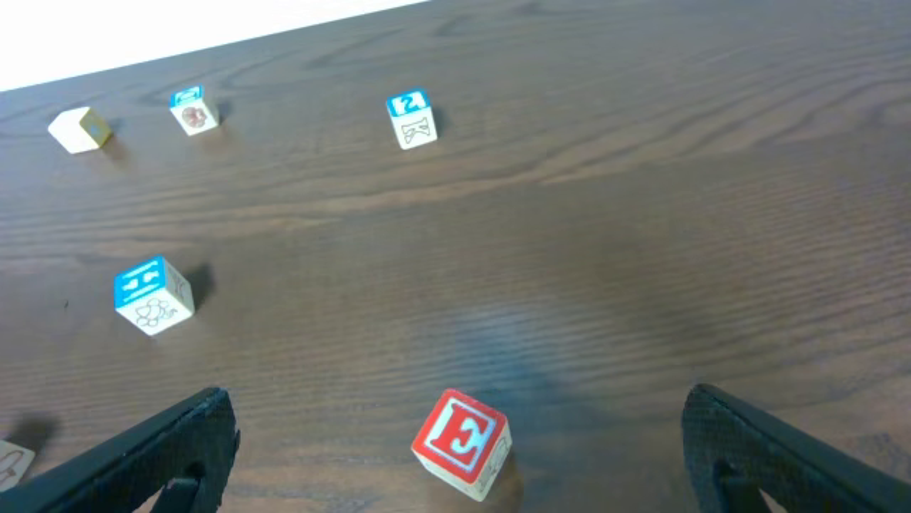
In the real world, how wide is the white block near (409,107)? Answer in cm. 3.1 centimeters
